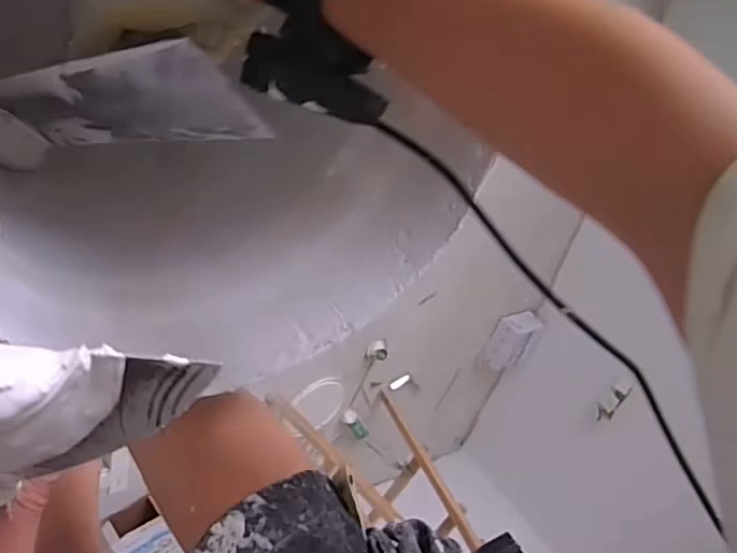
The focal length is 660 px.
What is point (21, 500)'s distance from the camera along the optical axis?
21.2 cm

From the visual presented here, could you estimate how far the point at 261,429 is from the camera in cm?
36.2

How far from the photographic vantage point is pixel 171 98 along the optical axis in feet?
1.084

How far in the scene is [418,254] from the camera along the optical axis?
0.386 meters

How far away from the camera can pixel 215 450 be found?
1.154 feet

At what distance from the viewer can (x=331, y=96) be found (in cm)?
30.9

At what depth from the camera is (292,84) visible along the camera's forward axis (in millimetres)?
311
